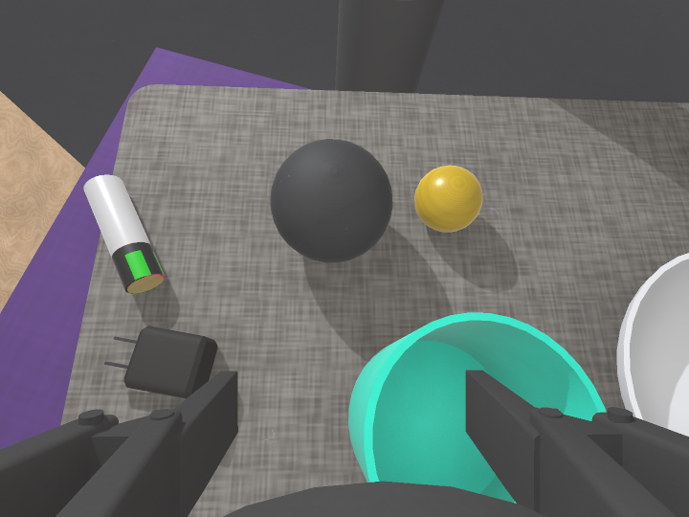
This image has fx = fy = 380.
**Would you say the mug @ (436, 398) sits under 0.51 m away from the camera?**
yes

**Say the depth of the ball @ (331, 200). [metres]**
0.17 m

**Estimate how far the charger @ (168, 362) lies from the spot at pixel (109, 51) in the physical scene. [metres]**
1.16 m

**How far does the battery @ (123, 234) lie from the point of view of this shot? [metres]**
0.21 m

